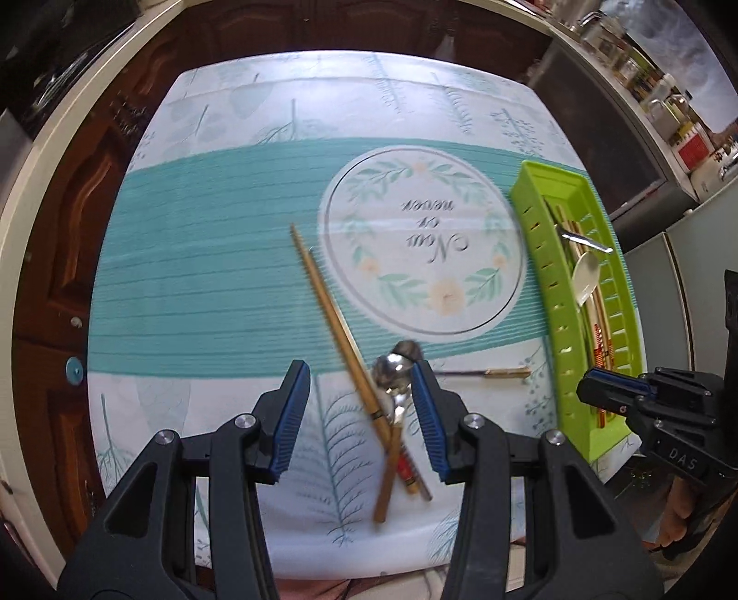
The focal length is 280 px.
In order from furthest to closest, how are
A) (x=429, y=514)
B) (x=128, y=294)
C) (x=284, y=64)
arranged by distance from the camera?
1. (x=284, y=64)
2. (x=128, y=294)
3. (x=429, y=514)

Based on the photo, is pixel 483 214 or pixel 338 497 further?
pixel 483 214

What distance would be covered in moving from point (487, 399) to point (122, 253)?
0.363 metres

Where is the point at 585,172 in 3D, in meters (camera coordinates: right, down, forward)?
(0.362, -0.190, 0.325)

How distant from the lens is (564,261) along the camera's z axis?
198 mm

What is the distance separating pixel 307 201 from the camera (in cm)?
24.2

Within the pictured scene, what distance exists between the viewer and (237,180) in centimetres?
24.2

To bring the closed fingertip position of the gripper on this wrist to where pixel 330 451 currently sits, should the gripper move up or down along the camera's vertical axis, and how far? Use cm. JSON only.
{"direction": "down", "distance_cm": 8.2}

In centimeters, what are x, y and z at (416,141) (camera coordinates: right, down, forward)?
(6.1, -16.6, 28.2)

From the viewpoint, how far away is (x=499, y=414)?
0.202m

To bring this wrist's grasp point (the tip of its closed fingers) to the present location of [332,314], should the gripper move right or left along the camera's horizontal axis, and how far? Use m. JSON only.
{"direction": "left", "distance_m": 0.021}

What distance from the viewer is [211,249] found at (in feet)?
0.716

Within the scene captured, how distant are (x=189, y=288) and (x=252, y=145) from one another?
0.532ft

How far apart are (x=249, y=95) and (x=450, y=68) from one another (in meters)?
0.333

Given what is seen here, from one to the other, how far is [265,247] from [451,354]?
17.4 centimetres

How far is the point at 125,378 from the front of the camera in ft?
0.572

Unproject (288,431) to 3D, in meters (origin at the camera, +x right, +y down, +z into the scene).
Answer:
(-0.022, 0.043, 0.077)

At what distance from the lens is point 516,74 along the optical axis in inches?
26.13

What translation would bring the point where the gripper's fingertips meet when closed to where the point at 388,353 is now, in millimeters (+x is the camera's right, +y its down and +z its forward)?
(20, 13, 78)

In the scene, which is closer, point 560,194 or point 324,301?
point 324,301

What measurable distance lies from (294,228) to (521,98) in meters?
0.473

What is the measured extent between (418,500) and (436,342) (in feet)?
0.430

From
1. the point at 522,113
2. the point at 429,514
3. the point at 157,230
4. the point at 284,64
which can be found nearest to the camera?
the point at 429,514

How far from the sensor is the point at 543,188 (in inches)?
10.59

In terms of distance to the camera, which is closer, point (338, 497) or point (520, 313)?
point (338, 497)

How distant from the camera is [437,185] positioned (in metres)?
0.264

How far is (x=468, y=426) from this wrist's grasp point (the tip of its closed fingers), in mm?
67
